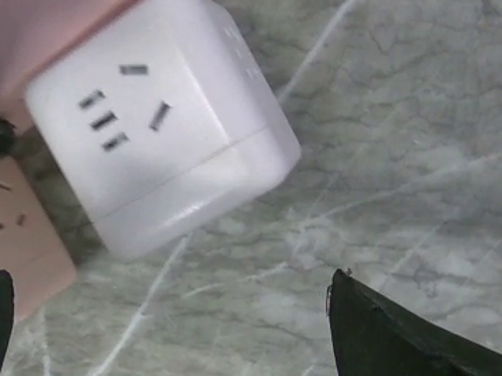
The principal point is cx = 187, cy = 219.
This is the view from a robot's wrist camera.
Quick one: the white cube plug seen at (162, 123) relative to the gripper fingertips, in centimeters, axes x right, y up, z backward?
(-0.1, 4.3, 1.0)
